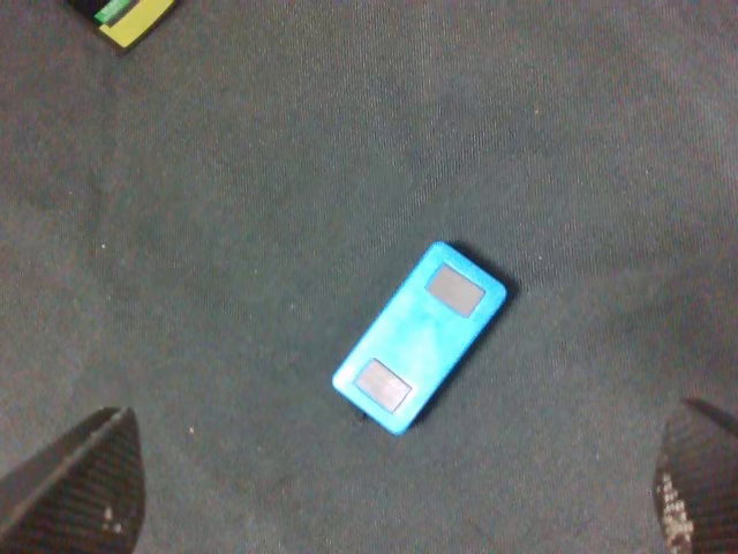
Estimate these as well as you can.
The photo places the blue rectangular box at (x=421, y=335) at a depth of 41 centimeters.
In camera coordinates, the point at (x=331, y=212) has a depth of 46 centimeters.
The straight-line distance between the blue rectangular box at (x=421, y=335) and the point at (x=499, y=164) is 12 centimeters.
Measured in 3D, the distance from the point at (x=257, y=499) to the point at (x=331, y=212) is 19 centimeters.
